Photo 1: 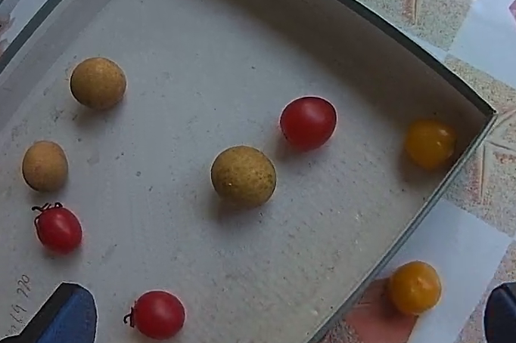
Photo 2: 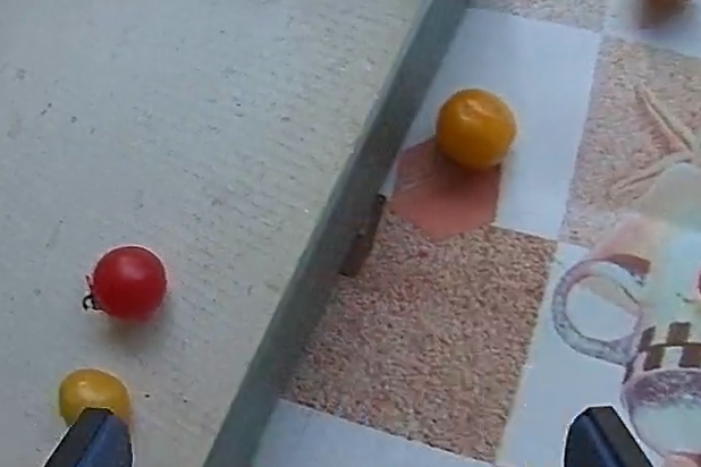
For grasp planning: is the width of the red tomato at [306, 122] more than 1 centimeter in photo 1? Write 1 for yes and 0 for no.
1
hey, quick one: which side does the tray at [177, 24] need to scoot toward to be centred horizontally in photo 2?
right
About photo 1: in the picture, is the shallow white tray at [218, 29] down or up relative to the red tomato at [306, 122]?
up
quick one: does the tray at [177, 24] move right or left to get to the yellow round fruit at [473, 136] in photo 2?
right
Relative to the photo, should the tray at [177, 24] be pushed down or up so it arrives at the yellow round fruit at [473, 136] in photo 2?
down
